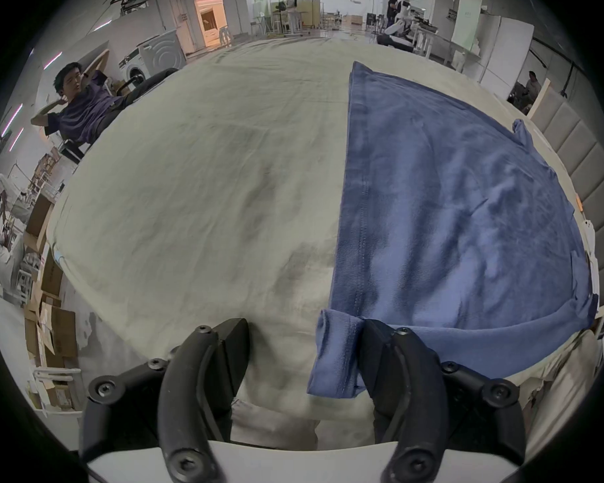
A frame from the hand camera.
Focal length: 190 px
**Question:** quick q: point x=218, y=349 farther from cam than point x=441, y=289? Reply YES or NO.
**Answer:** NO.

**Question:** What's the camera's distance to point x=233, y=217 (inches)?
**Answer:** 5.3 inches.

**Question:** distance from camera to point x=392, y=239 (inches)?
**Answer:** 6.0 inches.

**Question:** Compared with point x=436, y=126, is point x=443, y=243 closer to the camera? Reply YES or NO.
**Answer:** YES.

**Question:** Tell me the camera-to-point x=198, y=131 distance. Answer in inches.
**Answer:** 7.5 inches.

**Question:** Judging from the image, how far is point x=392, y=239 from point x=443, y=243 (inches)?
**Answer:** 2.3 inches.

